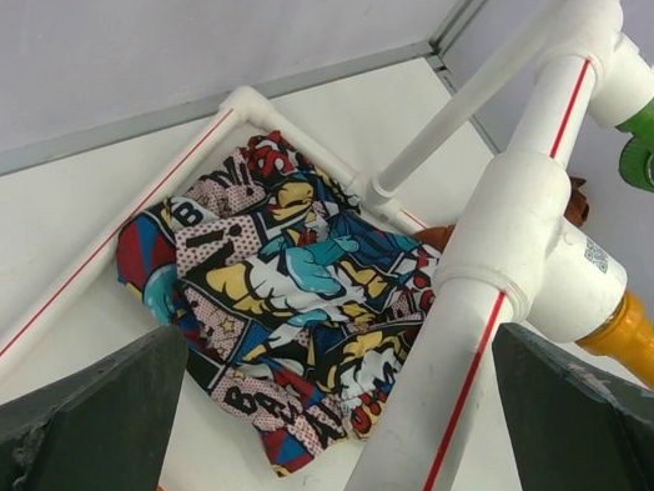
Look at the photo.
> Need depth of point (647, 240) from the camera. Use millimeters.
Close to 786 mm.
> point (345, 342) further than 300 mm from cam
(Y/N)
Y.
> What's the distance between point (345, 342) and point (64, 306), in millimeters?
It's about 263 mm.
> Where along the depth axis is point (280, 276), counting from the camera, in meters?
Depth: 0.519 m.
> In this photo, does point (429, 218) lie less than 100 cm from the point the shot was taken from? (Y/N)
Y.
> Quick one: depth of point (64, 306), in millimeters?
The depth is 496 mm.
